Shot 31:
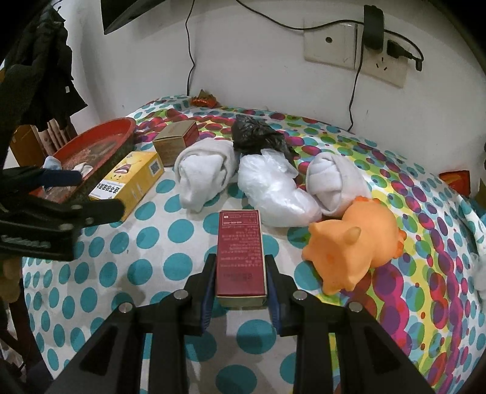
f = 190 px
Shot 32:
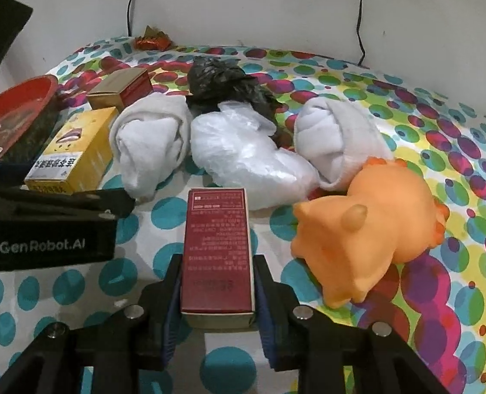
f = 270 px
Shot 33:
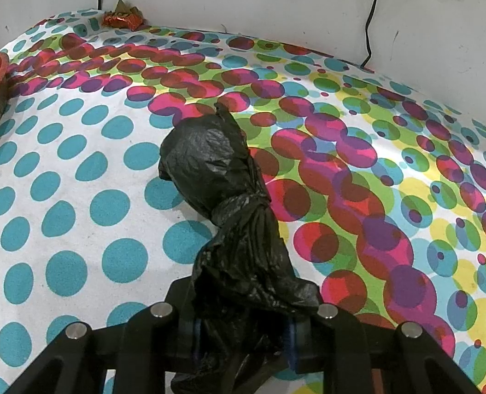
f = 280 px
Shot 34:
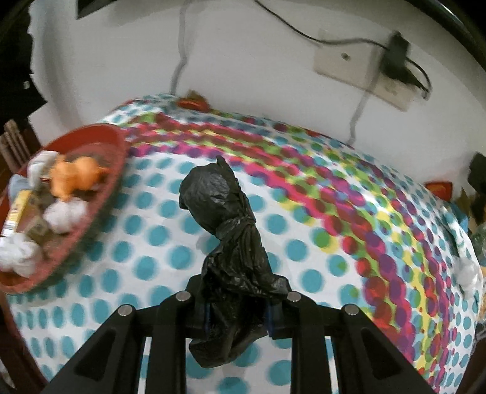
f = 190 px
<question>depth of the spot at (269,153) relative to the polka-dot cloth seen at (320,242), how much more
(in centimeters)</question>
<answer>Approximately 9.0 cm</answer>
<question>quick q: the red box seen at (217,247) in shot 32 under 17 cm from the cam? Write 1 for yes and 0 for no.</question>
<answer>1</answer>
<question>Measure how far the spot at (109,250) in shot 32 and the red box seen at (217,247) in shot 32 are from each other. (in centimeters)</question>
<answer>Approximately 4.5 cm</answer>
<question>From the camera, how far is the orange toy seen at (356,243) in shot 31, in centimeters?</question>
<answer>Approximately 8.5 cm</answer>
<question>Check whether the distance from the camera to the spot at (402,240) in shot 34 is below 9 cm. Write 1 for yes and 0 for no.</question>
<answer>0</answer>
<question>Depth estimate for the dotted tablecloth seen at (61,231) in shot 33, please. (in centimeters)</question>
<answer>Approximately 13.4 cm</answer>
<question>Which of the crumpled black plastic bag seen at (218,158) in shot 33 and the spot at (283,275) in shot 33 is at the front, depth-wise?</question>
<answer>The spot at (283,275) in shot 33</answer>
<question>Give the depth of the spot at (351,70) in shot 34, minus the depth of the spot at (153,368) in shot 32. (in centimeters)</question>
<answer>15.5 cm</answer>
